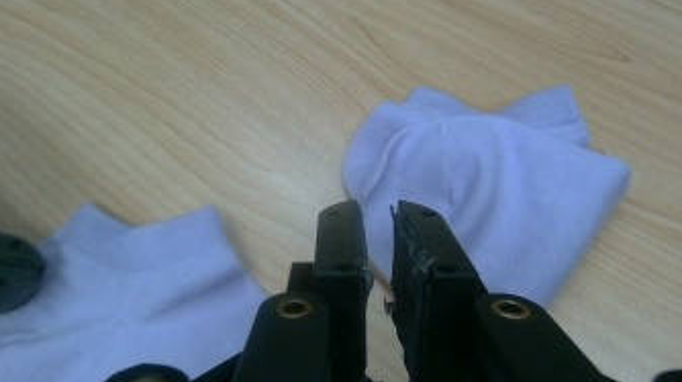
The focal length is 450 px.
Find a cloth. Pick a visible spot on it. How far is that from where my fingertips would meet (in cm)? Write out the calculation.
Where the fingertips would meet: pixel (367, 246), depth ≈ 11.2 cm
Cloth: pixel (503, 168), depth ≈ 16.3 cm
Ahead = object depth - fingertip depth = 16.3 - 11.2 = 5.1 cm
Right of the fingertips ≈ 5.4 cm
Down from the fingertips ≈ -2.6 cm
Distance = sqrt(ahead^2 + right^2 + down^2) = sqrt(5.1^2 + 5.4^2 + (-2.6)^2) = 7.9 cm
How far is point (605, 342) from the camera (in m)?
0.15
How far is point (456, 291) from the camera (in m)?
0.07
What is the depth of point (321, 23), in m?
0.23
